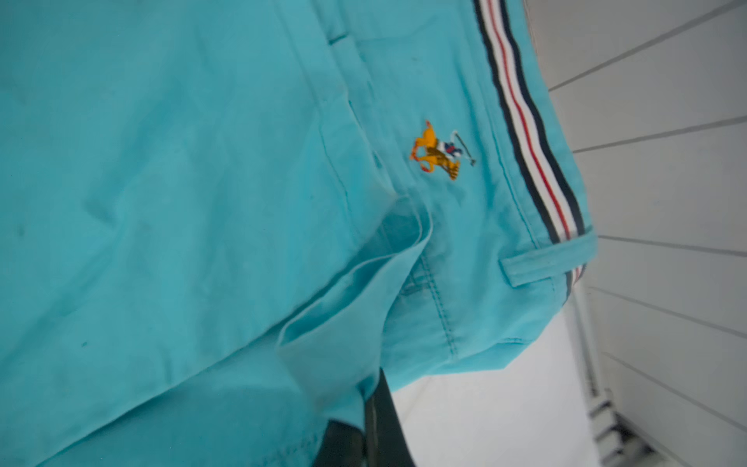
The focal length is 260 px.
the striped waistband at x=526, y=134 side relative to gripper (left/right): right
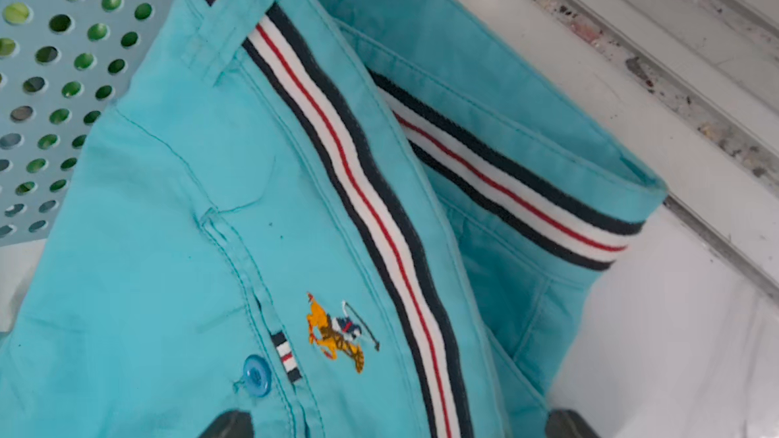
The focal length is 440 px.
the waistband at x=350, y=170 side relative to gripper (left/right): left
